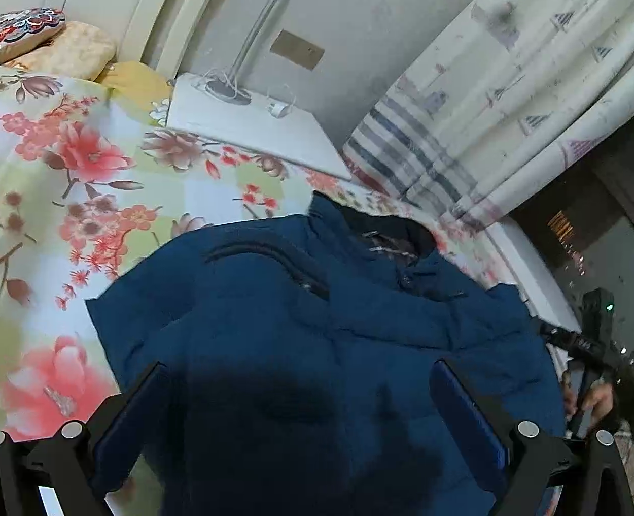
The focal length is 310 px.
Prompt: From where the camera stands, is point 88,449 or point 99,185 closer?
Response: point 88,449

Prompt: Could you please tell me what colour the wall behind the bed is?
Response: The wall is grey.

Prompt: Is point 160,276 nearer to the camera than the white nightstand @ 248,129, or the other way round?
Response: point 160,276

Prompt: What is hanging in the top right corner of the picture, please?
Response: A patterned curtain

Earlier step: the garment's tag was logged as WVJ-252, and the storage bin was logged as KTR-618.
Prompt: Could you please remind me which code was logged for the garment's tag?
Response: WVJ-252

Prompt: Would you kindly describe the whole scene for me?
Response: A dark blue garment is spread out on a bed with a floral cover, with dark gripper jaws reaching in from the bottom of the view. A white surface holding a lamp base and a cable stands beside the bed, and a light patterned curtain hangs by a dark window. Another dark gripper device is held in a hand at the right edge.

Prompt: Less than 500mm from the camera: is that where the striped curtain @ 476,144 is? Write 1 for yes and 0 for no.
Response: 0

